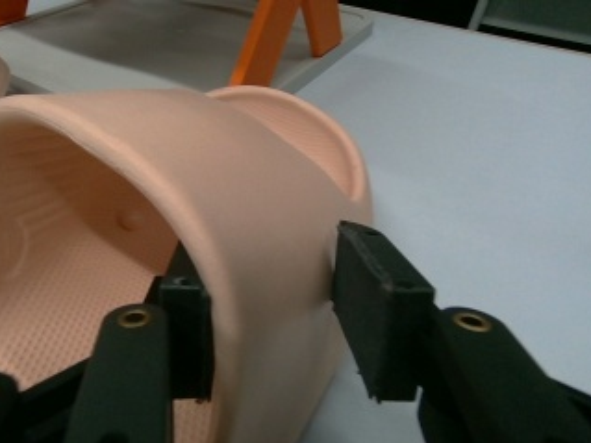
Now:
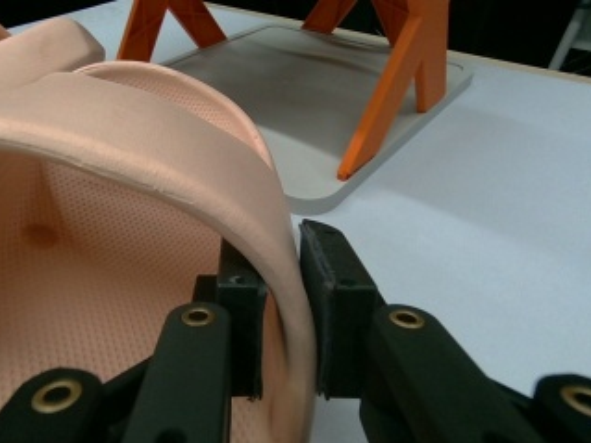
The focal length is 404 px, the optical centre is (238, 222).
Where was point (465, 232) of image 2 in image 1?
hidden
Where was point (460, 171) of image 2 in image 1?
[353, 115]
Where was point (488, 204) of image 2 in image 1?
[378, 145]
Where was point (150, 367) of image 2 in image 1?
on the gripper
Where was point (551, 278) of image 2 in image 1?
[433, 214]
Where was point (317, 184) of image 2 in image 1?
hidden
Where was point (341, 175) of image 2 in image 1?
hidden
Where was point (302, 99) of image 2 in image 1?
[195, 46]
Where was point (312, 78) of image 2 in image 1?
[208, 27]
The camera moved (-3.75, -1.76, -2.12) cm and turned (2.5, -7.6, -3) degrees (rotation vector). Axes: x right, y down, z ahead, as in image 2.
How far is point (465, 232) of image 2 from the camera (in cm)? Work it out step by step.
Same point in image 1: hidden, so can't triangulate
Depth by eye ≈ 21.6 cm
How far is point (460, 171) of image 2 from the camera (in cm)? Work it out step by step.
Same point in image 1: (353, 115)
Lens distortion: small
With the camera's turn undone = (353, 115) rotated by (-2.5, 7.6, 3) degrees = (417, 137)
Parallax in x = 417 - 460 = -43 px
Pixels from centre = 417 - 238 = 179 px
Depth = (focal length * move right - pixels from centre * move ahead) / parallax = (404 * (-3.75) - 179 * (-2.12)) / (-43) = (-1515 - (-379.48)) / (-43) = -1135.52 / (-43) = 26.4 cm
